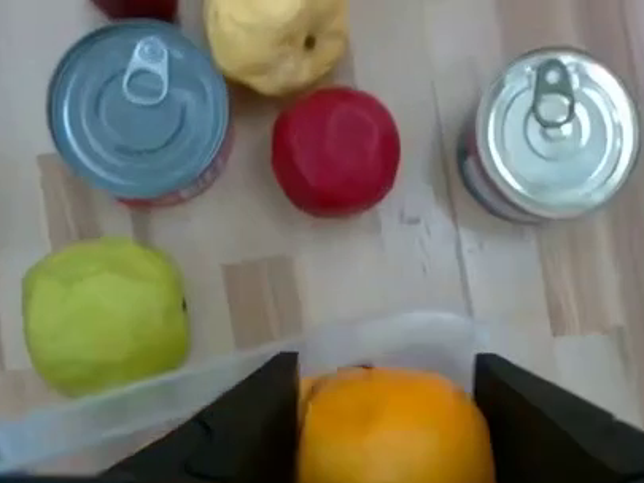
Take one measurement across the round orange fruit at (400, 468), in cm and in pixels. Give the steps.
True span ≈ 3.4 cm
Edge pixels: (296, 468), (493, 468)
Apparent span = 493 - 296 = 197 px
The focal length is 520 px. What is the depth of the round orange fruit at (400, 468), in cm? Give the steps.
Depth = focal length * true span / apparent span = 520 * 3.4 / 197 = 9.0 cm
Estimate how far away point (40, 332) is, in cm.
20.9
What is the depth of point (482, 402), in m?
0.099
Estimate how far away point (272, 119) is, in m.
0.285
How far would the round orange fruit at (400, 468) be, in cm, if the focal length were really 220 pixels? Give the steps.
Depth = focal length * true span / apparent span = 220 * 3.4 / 197 = 3.8 cm
